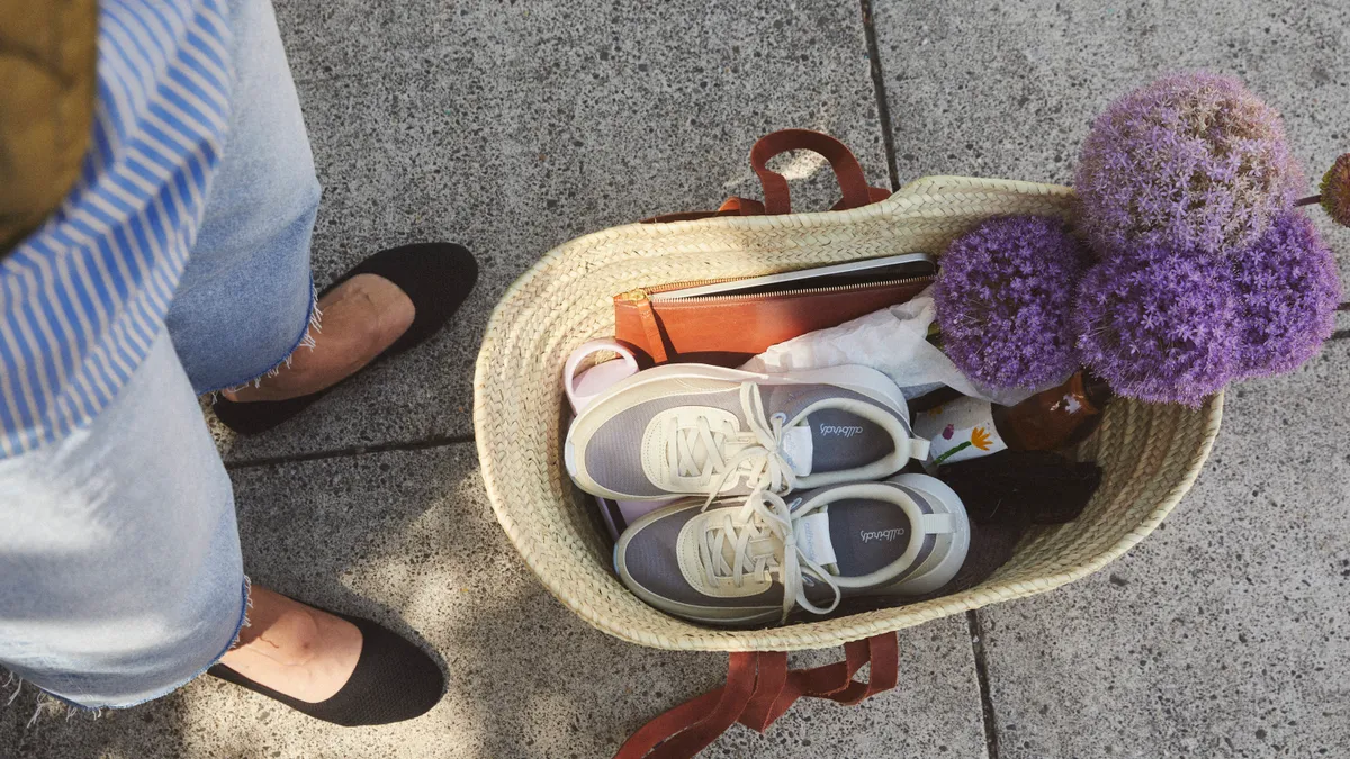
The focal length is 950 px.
**Actual length of the black flat shoe at pixel 431,314, please. (Unit: centimeters)**
25.8 centimeters.

**Would you say the black flat shoe at pixel 431,314 is wider than 20 centimeters?**
No.

**Depth of the straw basket from the viewer? (Unit: centimeters)**
67.2 centimeters.

**Does a 5 centimeters opening suffice to grasp the grey sneaker at pixel 738,431 across its width?**
No.

**From the camera's point of view, which is nearer: the grey sneaker at pixel 738,431 or the black flat shoe at pixel 431,314?**
The grey sneaker.

**Which of these two is the bigger thing: the grey sneaker at pixel 738,431, the straw basket?**
The straw basket.

